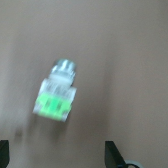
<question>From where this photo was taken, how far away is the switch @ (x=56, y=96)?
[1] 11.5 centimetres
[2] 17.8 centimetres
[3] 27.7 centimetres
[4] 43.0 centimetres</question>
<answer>2</answer>
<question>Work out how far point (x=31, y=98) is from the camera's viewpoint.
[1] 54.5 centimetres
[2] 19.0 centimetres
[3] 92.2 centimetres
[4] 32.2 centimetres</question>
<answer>2</answer>
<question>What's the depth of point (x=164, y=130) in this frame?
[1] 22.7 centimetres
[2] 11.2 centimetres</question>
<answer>1</answer>
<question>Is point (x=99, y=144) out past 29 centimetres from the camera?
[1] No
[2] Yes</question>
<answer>1</answer>
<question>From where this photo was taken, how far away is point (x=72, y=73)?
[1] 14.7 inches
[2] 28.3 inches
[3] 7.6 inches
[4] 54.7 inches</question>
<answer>3</answer>
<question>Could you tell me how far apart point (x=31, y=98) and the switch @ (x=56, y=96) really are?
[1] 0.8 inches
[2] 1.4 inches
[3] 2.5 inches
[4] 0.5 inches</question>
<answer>2</answer>
